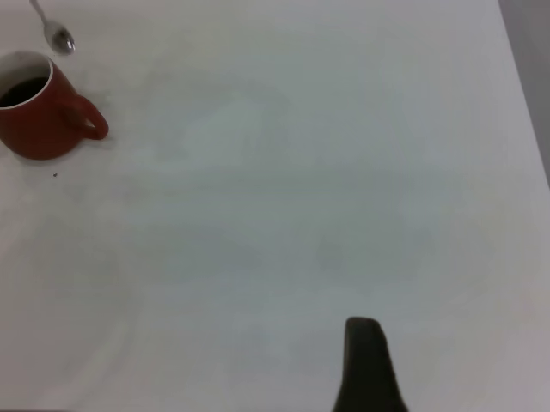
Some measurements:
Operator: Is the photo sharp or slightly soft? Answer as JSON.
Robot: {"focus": "slightly soft"}
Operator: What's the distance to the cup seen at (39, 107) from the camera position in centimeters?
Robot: It's 51.3cm away.
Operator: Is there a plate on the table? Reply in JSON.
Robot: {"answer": "no"}
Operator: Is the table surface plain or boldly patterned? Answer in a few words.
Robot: Plain, with faint smudges
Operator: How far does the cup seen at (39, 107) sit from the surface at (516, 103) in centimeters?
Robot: The distance is about 51.3cm.
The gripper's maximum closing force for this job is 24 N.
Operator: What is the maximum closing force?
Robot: The maximum closing force is 24 N.
